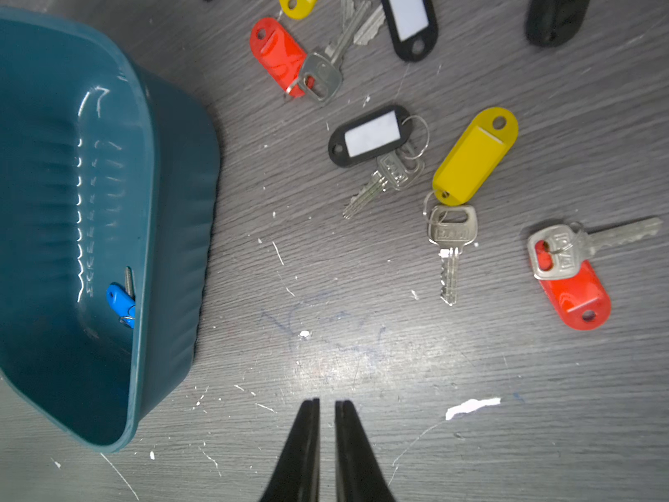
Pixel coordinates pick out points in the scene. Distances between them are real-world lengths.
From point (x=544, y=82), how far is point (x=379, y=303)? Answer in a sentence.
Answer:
The vector from point (x=544, y=82) to point (x=379, y=303) has a length of 5.3 inches.
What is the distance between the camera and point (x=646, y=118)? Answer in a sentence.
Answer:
Point (x=646, y=118) appears at a camera distance of 4.8 inches.
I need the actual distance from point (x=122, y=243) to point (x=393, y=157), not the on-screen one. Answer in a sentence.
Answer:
The Euclidean distance from point (x=122, y=243) to point (x=393, y=157) measures 9.7 inches.
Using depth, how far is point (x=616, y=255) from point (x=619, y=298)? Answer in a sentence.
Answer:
The vector from point (x=616, y=255) to point (x=619, y=298) has a length of 0.8 inches.
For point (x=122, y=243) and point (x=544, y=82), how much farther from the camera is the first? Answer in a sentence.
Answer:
How much farther point (x=122, y=243) is than point (x=544, y=82) from the camera: 4.8 inches.
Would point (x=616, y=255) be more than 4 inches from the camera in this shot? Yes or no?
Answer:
yes
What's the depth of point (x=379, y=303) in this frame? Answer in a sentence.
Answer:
From the viewpoint of this photo, point (x=379, y=303) is 7.0 inches away.
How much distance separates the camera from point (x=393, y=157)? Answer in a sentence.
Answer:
Point (x=393, y=157) is at a depth of 6.2 inches.
